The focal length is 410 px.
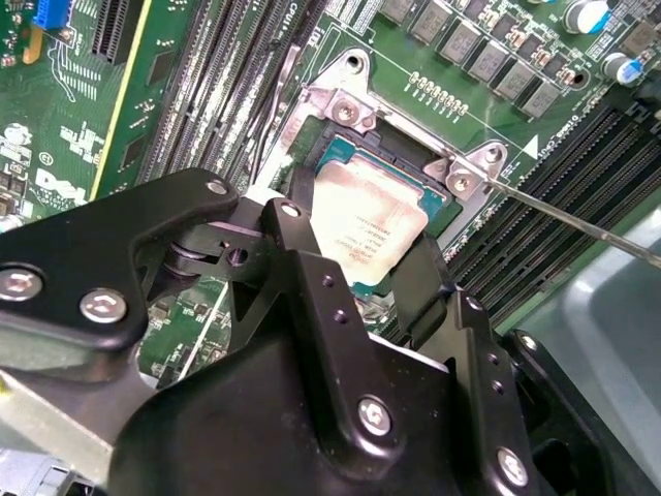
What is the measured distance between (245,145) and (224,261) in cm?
5.6

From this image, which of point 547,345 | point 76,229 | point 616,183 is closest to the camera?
point 76,229

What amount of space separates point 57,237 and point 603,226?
16.9 centimetres

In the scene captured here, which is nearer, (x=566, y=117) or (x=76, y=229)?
(x=76, y=229)

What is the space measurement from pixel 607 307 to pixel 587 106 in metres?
0.073

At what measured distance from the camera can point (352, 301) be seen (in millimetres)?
84

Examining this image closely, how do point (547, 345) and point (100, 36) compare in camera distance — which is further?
point (547, 345)

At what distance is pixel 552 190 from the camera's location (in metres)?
0.145

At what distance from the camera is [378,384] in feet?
0.221

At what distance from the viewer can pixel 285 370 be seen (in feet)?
0.228

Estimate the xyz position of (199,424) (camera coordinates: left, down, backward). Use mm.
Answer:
(17, 24, -55)

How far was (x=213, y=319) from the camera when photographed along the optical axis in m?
0.194

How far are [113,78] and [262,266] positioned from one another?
86 millimetres

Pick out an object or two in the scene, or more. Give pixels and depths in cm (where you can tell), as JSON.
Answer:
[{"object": "cpu", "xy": [364, 230], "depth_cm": 14.6}, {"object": "thin lever", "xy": [577, 222]}, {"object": "open socket", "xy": [341, 155], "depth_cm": 13.8}]

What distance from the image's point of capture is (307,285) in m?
0.080

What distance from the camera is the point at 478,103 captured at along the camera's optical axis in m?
0.131

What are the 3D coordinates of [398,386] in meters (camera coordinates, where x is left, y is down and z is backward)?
(-0.013, 0.027, -0.079)

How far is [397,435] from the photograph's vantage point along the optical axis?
2.41 inches
